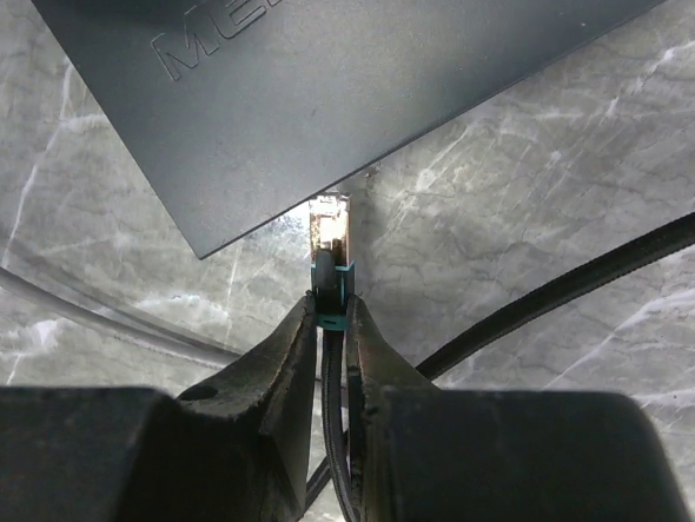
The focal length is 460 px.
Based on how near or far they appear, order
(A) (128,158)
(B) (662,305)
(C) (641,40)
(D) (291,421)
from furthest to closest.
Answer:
(A) (128,158) → (B) (662,305) → (C) (641,40) → (D) (291,421)

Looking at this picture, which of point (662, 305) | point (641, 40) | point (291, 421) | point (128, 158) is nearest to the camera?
point (291, 421)

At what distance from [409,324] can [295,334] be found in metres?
0.06

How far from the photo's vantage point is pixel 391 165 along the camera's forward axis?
0.462 feet

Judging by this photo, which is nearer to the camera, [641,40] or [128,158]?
[641,40]

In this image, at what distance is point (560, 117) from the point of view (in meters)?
0.13

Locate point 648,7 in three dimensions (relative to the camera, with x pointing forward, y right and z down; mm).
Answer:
(94, 63, -53)

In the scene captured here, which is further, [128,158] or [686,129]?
[128,158]

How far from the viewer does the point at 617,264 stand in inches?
4.54

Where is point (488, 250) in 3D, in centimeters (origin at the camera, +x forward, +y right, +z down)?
(14.4, 4.4, -0.3)

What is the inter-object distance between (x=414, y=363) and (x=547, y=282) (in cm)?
5.3

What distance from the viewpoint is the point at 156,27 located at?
0.12 meters

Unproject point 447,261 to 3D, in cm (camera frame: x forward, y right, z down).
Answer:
(14.8, 3.2, 0.0)

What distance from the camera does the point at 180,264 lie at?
17.2 centimetres

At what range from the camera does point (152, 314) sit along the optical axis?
18.3 centimetres

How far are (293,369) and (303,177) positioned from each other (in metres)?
0.05

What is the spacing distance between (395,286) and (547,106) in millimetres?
71

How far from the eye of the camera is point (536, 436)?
32 millimetres

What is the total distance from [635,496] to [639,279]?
12.7cm

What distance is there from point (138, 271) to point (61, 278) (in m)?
0.04

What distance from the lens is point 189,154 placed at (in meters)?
0.13

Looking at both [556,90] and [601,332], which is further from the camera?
[601,332]

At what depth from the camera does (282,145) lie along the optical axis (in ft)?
0.39
